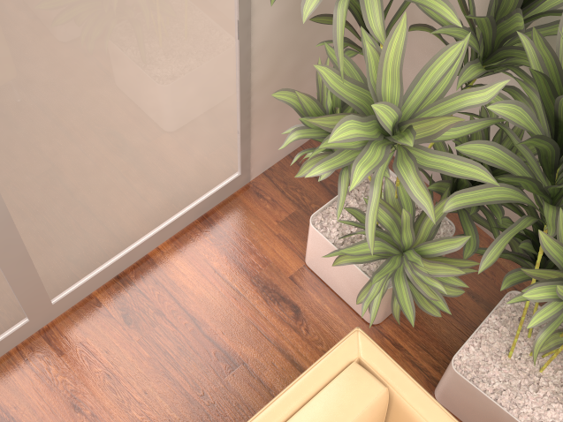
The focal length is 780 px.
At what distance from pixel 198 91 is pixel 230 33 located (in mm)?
229

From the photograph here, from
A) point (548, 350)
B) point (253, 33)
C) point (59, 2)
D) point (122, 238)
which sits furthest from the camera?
point (122, 238)

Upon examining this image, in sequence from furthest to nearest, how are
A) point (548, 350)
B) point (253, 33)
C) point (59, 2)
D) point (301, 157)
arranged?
1. point (301, 157)
2. point (253, 33)
3. point (548, 350)
4. point (59, 2)

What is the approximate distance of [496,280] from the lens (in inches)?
126

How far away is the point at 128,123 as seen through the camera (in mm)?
2565

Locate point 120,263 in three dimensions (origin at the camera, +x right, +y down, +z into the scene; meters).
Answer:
(-0.63, 0.21, 3.10)

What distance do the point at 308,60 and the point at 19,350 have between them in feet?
5.15

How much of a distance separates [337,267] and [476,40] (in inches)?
41.2

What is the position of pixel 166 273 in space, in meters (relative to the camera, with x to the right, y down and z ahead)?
(-0.46, 0.25, 3.18)

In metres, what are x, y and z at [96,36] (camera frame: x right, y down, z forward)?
(-0.51, -0.48, 2.21)

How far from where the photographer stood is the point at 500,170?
2.57 metres

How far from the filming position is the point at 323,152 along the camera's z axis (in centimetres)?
248

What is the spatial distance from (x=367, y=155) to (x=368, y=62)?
0.23 metres

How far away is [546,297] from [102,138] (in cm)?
146

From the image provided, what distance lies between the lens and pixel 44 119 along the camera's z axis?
228 cm

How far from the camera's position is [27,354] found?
2.96m

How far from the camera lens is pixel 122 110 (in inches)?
98.5

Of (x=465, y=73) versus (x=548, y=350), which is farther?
(x=548, y=350)

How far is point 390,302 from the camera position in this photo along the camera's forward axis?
9.69 ft

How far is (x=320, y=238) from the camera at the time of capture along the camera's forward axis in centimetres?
297

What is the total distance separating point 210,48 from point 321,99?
20.3 inches

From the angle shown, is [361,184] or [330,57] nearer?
[330,57]

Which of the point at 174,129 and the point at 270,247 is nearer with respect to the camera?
the point at 174,129
